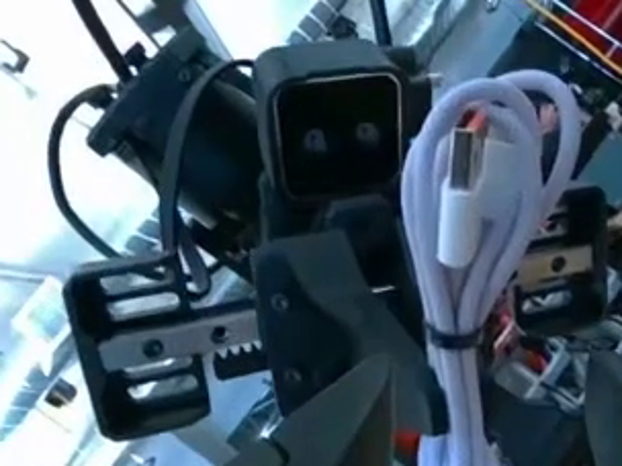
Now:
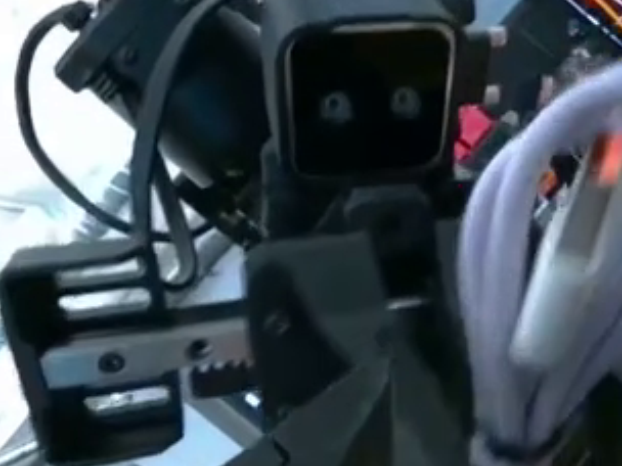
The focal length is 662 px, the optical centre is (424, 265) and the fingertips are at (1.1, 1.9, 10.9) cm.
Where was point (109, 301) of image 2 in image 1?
[144, 305]
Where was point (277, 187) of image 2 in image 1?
[272, 207]
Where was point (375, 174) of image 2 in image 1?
[348, 190]
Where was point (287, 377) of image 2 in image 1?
[290, 345]
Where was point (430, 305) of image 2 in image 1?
[400, 287]
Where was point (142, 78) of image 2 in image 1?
[160, 139]
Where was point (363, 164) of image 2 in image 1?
[338, 183]
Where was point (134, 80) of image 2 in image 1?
[149, 143]
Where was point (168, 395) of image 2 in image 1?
[196, 382]
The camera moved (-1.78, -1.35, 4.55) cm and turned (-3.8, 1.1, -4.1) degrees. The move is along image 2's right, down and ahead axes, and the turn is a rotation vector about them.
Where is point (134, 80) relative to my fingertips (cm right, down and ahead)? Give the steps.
Match in image 1: (149, 143)
Lens distortion: small
Without the rotation = (149, 143) rotated by (3.8, -1.1, 4.1) degrees = (141, 75)
Disparity in x = 141 - 134 = 7 px, too small to triangulate
Estimated depth ≈ 21.3 cm
Right of the camera = (x - centre x) * depth / focal length = (134 - 424) * 21.3 / 662 = -9.3 cm
Down from the camera = (y - centre y) * depth / focal length = (80 - 265) * 21.3 / 662 = -6.0 cm
Offset = (right, down, depth) - fingertips = (-9.3, -6.0, 21.3) - (1.1, 1.9, 10.9) = (-10.4, -7.9, 10.4) cm
Between the fingers? no
